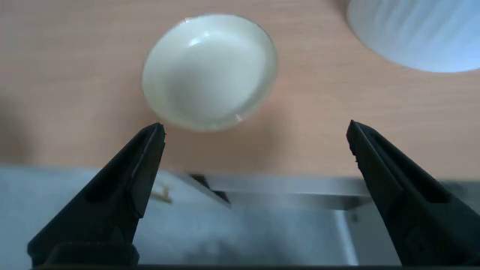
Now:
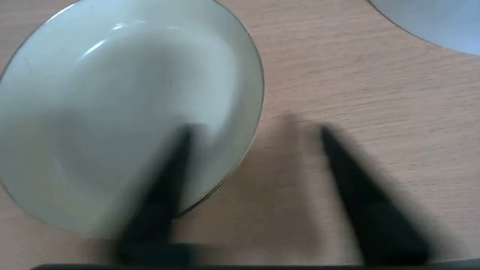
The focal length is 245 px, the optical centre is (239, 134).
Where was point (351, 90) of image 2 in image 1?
[331, 82]
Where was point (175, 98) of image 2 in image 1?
[227, 77]
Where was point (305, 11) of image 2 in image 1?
[312, 34]
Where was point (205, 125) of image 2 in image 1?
[242, 93]
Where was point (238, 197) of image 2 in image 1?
[255, 132]
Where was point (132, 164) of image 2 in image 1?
[199, 109]
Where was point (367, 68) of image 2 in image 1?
[343, 71]
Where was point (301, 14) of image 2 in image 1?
[309, 36]
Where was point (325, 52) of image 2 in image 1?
[319, 59]
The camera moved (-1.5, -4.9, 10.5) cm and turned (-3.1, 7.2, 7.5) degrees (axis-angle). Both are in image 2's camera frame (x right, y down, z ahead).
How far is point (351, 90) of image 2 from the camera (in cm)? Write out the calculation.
Match in image 1: (331, 82)
Lens distortion: small
With the camera's turn undone = (331, 82) rotated by (3.1, -7.2, -7.5) degrees = (290, 61)
Disparity in x = 290 - 351 = -61 px
Pixels from centre = 290 - 239 = 51 px
Depth = (focal length * move right - pixels from centre * move ahead) / disparity = (245 * (-1.5) - 51 * 10.5) / (-61) = (-367.5 - 535.5) / (-61) = -903 / (-61) = 14.8 cm
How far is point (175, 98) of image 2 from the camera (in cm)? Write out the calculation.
Match in image 1: (227, 77)
Lens distortion: small
With the camera's turn undone = (227, 77) rotated by (3.1, -7.2, -7.5) degrees = (187, 66)
Disparity in y = 66 - 98 = -32 px
Pixels from centre = 66 - 134 = -68 px
Depth = (focal length * move down - pixels from centre * move ahead) / disparity = (245 * (-4.9) - (-68) * 10.5) / (-32) = (-1200.5 - (-714)) / (-32) = -486.5 / (-32) = 15.2 cm
